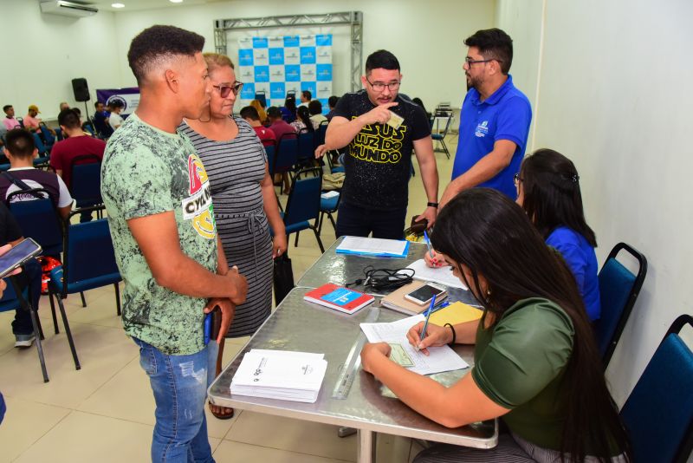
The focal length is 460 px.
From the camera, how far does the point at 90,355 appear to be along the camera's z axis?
8.57ft

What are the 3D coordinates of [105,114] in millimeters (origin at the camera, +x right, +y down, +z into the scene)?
(-5302, -2580, 10125)

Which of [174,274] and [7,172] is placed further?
[7,172]

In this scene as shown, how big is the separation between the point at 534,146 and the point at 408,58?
814cm

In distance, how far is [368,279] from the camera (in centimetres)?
172

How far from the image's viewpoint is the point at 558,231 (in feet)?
4.87

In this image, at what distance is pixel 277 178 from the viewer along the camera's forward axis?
689cm

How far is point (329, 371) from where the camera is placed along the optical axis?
1190 mm

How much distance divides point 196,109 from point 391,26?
36.8ft

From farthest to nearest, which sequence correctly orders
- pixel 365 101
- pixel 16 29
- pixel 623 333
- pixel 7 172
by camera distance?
1. pixel 16 29
2. pixel 7 172
3. pixel 365 101
4. pixel 623 333

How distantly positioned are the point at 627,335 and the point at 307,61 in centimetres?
1128

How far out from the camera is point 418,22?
1109 cm

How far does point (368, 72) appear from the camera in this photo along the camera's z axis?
7.27 feet

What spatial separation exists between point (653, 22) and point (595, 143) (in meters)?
0.66

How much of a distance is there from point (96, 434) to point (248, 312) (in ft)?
2.79

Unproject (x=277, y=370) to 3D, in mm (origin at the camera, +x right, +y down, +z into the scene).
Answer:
(-171, 346, 1146)

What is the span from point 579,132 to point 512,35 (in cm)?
451

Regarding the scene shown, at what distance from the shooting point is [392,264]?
1.91m

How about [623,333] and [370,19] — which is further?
[370,19]

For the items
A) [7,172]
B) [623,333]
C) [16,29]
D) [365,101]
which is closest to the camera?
[623,333]

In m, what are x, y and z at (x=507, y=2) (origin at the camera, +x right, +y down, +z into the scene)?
(2.44, -3.48, 7.00)

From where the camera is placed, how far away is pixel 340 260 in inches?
77.0

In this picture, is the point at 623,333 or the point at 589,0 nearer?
the point at 623,333
